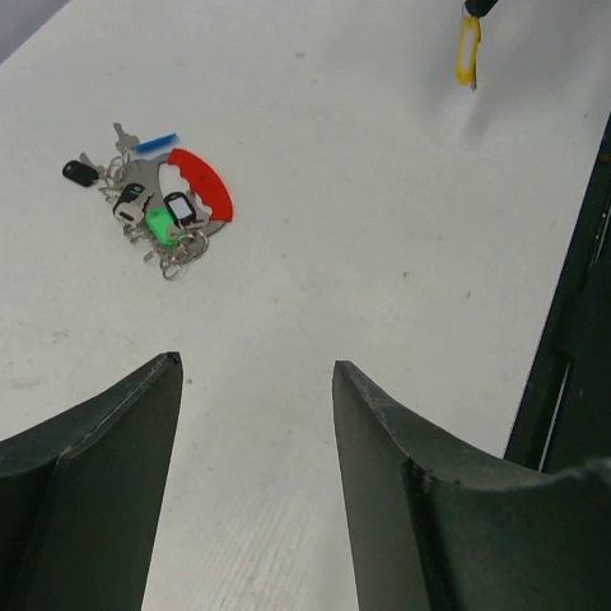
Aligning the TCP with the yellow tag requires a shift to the right.
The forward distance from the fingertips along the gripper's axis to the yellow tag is 0.316 metres.
